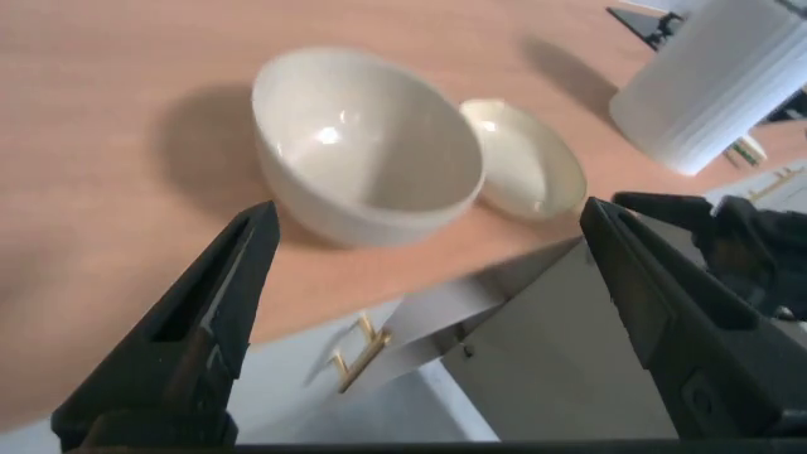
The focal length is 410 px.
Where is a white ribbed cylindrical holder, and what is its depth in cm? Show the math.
Position in the image: (726, 69)
Edges: (678, 33), (754, 124)
Size in pixels = sqrt((754 - 678)**2 + (124 - 33)**2) = 119 px
Actual size ~ 14.0 cm
Depth = focal length * actual size / size in pixels = 410 * 14.0 / 119 = 48.2 cm
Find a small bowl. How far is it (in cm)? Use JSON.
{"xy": [534, 188], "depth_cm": 36.7}
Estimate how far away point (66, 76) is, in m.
0.25
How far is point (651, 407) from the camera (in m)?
0.63
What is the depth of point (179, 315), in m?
0.09
